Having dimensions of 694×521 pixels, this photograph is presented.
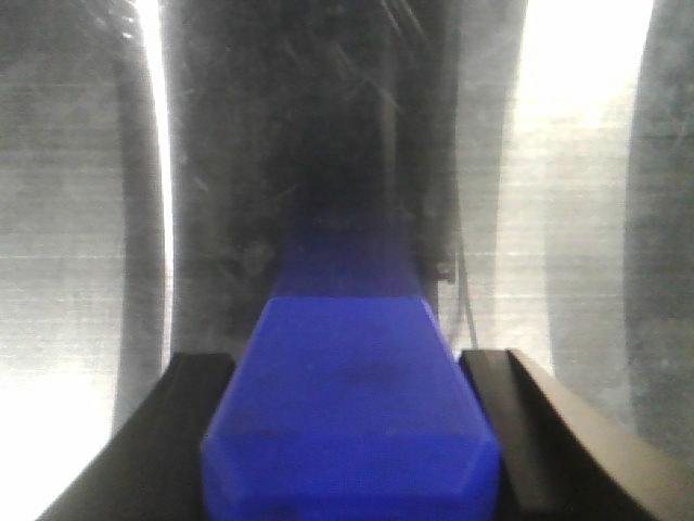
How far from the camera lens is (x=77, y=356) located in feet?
0.47

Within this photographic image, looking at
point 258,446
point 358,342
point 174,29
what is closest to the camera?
point 258,446

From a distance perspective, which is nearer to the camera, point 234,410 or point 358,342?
point 234,410

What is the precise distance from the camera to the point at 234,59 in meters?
0.13

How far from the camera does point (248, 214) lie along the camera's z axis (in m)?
0.14

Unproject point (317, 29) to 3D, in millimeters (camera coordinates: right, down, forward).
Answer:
(-7, -51, 130)

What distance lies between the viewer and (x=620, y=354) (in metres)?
0.15

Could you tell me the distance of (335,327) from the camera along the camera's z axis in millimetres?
111

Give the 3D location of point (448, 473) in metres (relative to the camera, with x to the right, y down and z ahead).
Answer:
(0.013, 0.030, 0.070)

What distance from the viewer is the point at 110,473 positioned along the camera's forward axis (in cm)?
7.5

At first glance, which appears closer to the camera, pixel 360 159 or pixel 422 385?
pixel 422 385

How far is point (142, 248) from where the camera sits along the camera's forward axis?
139mm

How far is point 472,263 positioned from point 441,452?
0.07 metres

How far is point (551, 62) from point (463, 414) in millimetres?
93

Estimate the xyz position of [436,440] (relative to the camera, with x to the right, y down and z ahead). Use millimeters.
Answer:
(12, 27, 73)

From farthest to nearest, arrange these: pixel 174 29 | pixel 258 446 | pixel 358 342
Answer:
1. pixel 174 29
2. pixel 358 342
3. pixel 258 446

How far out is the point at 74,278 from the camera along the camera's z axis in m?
0.14

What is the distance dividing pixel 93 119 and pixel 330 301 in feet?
0.24

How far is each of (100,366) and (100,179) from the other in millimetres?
50

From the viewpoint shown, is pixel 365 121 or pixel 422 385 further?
pixel 365 121

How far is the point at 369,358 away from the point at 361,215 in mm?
51

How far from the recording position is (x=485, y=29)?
130mm
